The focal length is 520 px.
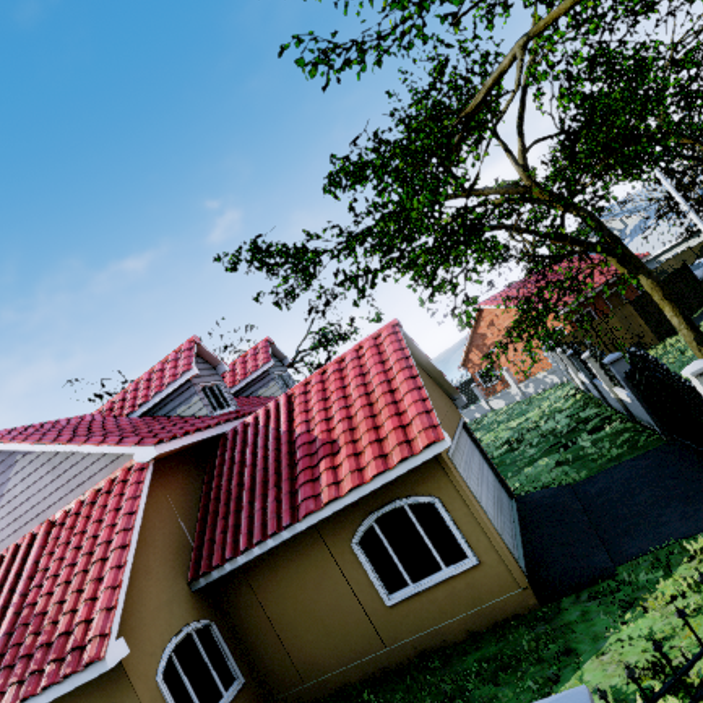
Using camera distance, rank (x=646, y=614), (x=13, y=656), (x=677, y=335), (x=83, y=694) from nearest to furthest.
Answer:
(x=646, y=614) → (x=83, y=694) → (x=13, y=656) → (x=677, y=335)

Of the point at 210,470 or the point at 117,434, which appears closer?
the point at 117,434

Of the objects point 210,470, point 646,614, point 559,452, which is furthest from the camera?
point 559,452

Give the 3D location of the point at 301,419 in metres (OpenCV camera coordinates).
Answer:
(-1.26, 1.65, 12.39)

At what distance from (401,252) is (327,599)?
8.72 meters

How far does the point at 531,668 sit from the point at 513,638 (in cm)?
112

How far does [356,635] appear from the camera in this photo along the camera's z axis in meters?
10.4

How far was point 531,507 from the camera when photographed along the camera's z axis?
44.9 feet

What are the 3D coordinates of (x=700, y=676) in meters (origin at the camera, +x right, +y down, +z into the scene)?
(3.87, 3.66, 6.37)

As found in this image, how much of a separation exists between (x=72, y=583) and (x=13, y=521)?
4.53m

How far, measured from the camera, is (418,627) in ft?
33.3

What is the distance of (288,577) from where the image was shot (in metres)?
10.8

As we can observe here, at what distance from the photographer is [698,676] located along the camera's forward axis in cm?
642

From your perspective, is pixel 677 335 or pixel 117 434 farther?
pixel 677 335

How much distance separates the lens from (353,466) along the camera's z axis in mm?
10169

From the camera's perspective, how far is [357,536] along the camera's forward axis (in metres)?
10.4

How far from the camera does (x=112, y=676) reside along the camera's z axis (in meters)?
8.49

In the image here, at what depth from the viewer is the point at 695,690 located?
6244mm

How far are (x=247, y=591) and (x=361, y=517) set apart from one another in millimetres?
3144

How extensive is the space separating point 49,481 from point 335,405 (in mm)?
7563

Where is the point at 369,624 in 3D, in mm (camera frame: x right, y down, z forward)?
(298, 5388, 10376)

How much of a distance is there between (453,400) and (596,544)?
19.9 ft
